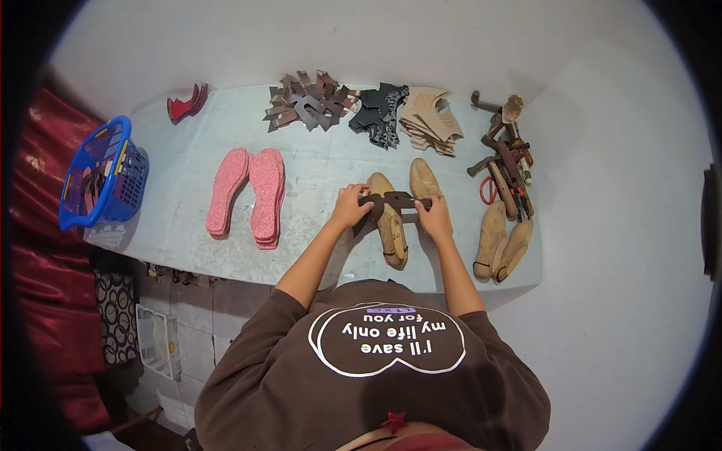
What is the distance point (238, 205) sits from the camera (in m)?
0.57

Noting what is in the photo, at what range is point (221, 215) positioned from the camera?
1.727 feet

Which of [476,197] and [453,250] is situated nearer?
[453,250]

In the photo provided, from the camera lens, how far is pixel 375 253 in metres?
0.58

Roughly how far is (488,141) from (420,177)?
32.8 cm

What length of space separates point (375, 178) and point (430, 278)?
11.75 inches

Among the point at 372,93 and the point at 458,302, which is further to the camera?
the point at 372,93

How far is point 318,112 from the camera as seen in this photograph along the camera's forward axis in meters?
0.66

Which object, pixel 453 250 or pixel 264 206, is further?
pixel 264 206

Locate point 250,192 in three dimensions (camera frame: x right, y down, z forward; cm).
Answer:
(-32.3, -8.6, 58.5)

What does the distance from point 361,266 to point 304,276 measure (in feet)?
0.72

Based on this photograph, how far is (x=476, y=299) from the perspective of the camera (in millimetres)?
392

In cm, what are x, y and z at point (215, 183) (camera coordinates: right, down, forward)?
(-43.0, -11.3, 55.2)

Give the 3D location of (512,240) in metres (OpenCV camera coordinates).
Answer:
(0.437, 0.051, 0.595)

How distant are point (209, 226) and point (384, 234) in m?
0.46

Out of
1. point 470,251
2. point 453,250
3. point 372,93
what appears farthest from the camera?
point 372,93

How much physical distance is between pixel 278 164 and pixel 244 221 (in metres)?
0.18

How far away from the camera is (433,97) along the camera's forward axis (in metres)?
0.66

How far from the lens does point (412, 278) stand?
568 millimetres

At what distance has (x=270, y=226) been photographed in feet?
1.75

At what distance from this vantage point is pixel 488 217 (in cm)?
61.8

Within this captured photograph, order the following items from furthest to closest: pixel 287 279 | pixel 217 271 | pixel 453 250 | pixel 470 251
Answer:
pixel 470 251 > pixel 217 271 > pixel 453 250 > pixel 287 279

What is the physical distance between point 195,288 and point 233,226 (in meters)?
0.96
